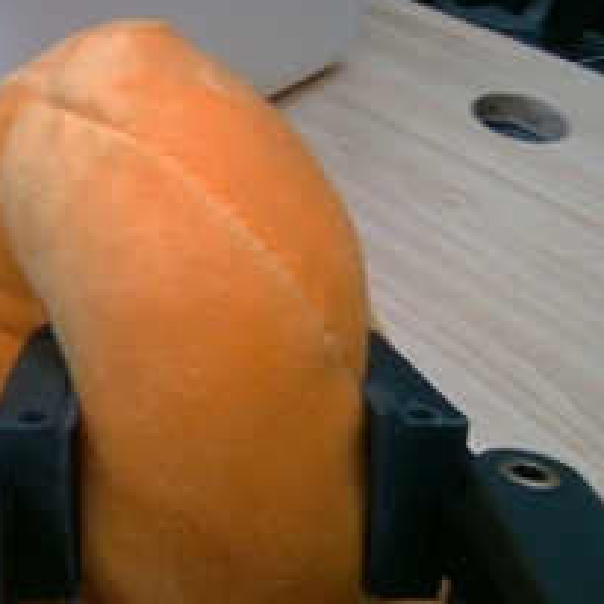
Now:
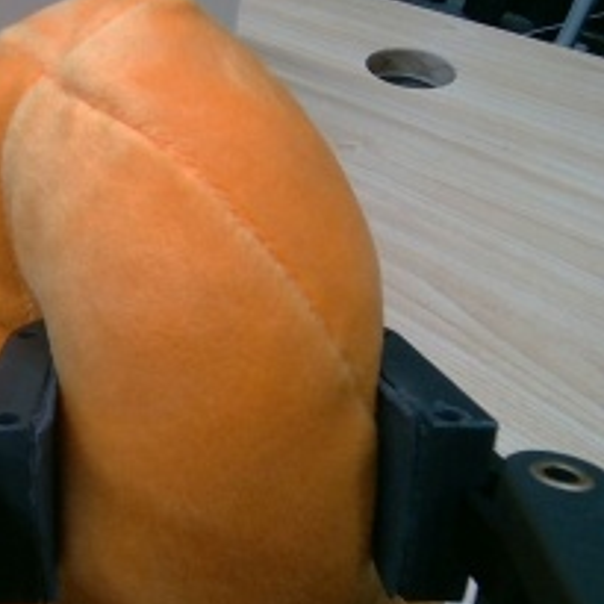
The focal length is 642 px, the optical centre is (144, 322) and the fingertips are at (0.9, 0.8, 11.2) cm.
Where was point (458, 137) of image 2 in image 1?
[573, 203]
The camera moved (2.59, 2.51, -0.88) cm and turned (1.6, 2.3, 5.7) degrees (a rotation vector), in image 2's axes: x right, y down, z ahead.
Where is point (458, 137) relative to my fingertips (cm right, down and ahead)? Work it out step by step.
Same point in image 1: (573, 203)
Lens distortion: small
Corrected for the turn = (573, 203) rotated by (-1.6, -2.3, -5.7) degrees = (522, 185)
Parallax in x = 522 - 458 = 64 px
Pixels from centre = 522 - 144 = 378 px
Depth = (focal length * move right - pixels from centre * move ahead) / parallax = (642 * 2.59 - 378 * (-0.88)) / 64 = (1662.78 - (-332.64)) / 64 = 1995.42 / 64 = 31.2 cm
Right of the camera: about 15.3 cm
Down from the camera: about -9.1 cm
Offset = (right, down, depth) - fingertips = (15.3, -9.1, 31.2) - (0.9, 0.8, 11.2) = (14.4, -9.9, 20.0) cm
Between the fingers? no
